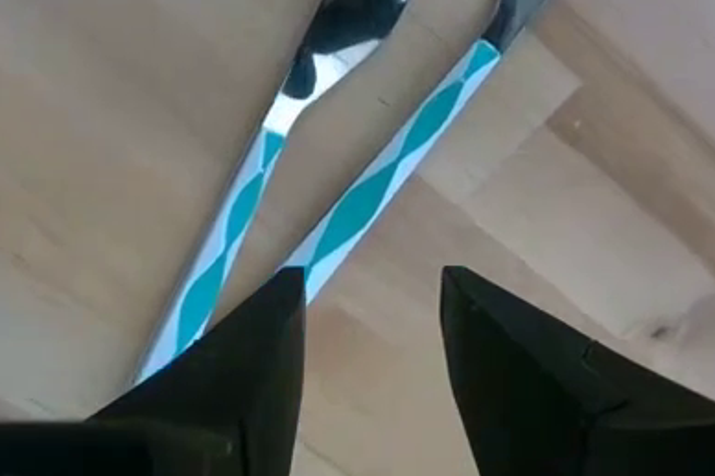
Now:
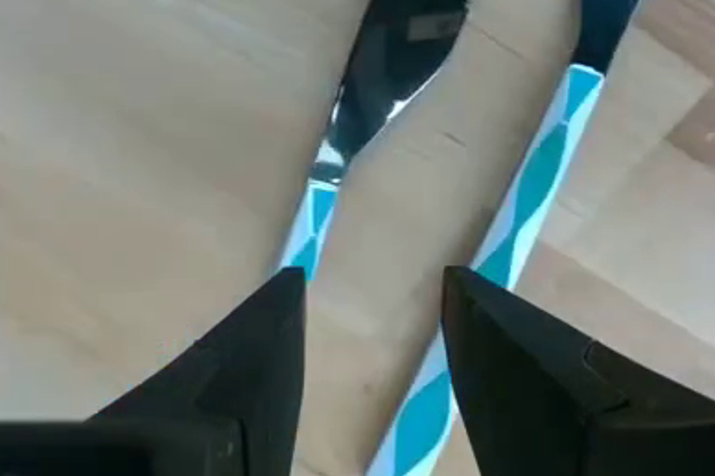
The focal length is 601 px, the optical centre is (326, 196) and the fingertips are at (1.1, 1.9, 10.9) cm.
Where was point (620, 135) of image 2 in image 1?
[510, 114]
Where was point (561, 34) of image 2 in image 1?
[474, 24]
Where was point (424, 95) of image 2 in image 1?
[366, 63]
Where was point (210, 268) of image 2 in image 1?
[162, 196]
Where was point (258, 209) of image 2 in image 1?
[210, 146]
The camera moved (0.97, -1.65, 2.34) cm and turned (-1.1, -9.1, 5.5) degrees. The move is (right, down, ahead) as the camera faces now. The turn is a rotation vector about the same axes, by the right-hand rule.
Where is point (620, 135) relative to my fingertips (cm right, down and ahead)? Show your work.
Match in image 1: (510, 114)
Lens distortion: small
Corrected for the turn = (510, 114) rotated by (1.1, 9.1, -5.5) degrees = (611, 73)
Parallax in y = 73 - 135 = -62 px
Pixels from centre = 73 - 196 = -123 px
Depth = (focal length * move down - pixels from centre * move ahead) / parallax = (601 * (-1.65) - (-123) * 2.34) / (-62) = (-991.65 - (-287.82)) / (-62) = -703.83 / (-62) = 11.4 cm
Right of the camera = (x - centre x) * depth / focal length = (620 - 326) * 11.4 / 601 = 5.6 cm
Down from the camera = (y - centre y) * depth / focal length = (135 - 196) * 11.4 / 601 = -1.2 cm
Offset = (right, down, depth) - fingertips = (5.6, -1.2, 11.4) - (1.1, 1.9, 10.9) = (4.5, -3.1, 0.5) cm
Between the fingers? no
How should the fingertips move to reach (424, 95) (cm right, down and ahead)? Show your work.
Match in image 1: (366, 63)
Lens distortion: small
Corrected for the turn = (366, 63) rotated by (1.1, 9.1, -5.5) degrees = (450, 40)
Parallax in y = 40 - 95 = -55 px
Pixels from centre = 40 - 196 = -156 px
Depth = (focal length * move down - pixels from centre * move ahead) / parallax = (601 * (-1.65) - (-156) * 2.34) / (-55) = (-991.65 - (-365.04)) / (-55) = -626.61 / (-55) = 11.4 cm
Right of the camera = (x - centre x) * depth / focal length = (424 - 326) * 11.4 / 601 = 1.9 cm
Down from the camera = (y - centre y) * depth / focal length = (95 - 196) * 11.4 / 601 = -1.9 cm
Offset = (right, down, depth) - fingertips = (1.9, -1.9, 11.4) - (1.1, 1.9, 10.9) = (0.8, -3.8, 0.5) cm
Between the fingers? no
